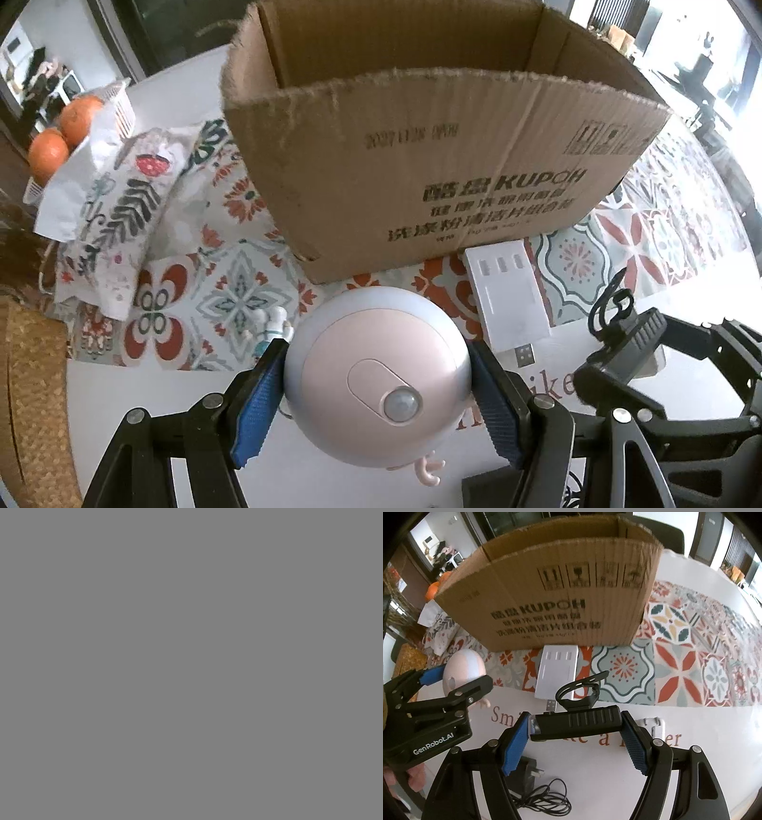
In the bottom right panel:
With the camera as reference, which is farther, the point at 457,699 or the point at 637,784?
the point at 637,784

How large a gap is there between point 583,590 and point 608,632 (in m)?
0.070

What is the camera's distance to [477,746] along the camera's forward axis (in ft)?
0.580

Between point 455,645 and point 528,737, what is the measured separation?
32.1 cm

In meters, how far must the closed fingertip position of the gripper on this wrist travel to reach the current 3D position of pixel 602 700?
0.061

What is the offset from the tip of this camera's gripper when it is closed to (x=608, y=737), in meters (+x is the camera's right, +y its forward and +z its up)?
(0.040, 0.035, -0.039)

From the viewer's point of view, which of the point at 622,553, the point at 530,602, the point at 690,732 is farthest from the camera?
the point at 690,732

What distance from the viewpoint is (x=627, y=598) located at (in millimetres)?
110

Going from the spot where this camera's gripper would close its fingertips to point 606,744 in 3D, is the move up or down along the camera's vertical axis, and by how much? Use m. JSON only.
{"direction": "down", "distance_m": 0.048}

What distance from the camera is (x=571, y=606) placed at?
0.414 ft

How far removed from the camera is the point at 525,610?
0.433 ft

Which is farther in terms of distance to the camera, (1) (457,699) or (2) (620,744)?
(2) (620,744)

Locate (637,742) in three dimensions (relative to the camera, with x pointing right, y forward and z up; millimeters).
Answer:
(38, 75, -40)

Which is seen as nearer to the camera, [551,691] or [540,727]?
[540,727]

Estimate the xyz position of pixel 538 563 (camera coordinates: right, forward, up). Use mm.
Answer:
(-26, 81, 80)

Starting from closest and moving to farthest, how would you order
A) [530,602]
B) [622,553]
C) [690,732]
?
[622,553] < [530,602] < [690,732]

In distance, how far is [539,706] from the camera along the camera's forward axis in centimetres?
18.8

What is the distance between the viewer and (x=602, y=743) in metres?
0.162

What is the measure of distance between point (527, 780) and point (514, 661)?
17.2cm

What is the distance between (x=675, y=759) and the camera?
5.9 centimetres

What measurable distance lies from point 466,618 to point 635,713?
0.241 metres

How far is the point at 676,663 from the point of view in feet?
0.593

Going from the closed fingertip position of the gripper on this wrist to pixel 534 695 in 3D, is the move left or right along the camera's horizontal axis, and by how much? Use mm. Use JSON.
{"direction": "left", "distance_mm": 57}

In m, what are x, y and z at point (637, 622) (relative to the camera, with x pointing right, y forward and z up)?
(0.068, 0.141, 0.057)

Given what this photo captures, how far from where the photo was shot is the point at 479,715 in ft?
0.639

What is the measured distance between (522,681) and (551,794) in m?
0.166

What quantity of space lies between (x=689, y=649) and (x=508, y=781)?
1.082 feet
